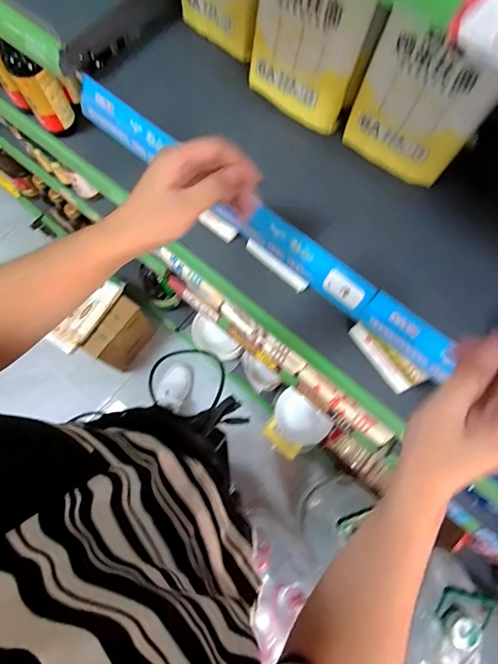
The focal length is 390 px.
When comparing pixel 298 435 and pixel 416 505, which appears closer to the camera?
pixel 416 505

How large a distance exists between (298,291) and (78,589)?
58.8 centimetres

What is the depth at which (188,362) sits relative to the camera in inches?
55.03

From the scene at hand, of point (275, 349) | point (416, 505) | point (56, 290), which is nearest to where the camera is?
point (416, 505)

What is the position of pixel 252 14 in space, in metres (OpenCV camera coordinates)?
(0.004, -0.356, 0.442)

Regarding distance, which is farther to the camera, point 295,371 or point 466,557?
point 466,557

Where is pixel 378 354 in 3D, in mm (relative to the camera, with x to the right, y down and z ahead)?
(221, 39, 670)

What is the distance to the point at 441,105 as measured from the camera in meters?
0.375

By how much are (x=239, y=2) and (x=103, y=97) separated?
192 mm

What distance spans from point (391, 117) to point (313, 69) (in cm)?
9.9

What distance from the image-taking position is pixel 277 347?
0.903 metres

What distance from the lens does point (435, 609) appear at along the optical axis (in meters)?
0.868

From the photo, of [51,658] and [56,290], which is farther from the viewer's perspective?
[56,290]

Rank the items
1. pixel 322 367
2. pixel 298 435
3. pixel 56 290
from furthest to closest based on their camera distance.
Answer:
1. pixel 298 435
2. pixel 322 367
3. pixel 56 290

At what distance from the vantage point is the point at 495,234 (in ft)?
1.592

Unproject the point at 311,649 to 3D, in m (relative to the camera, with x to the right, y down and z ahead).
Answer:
(0.050, 0.255, 0.316)

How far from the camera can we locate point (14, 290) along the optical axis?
0.338m

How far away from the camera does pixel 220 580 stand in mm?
411

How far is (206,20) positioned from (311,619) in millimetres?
658

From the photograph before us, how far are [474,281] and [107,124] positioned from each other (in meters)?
0.506

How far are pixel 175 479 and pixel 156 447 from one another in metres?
0.040

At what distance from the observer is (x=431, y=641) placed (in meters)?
0.856

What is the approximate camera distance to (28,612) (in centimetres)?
18.0
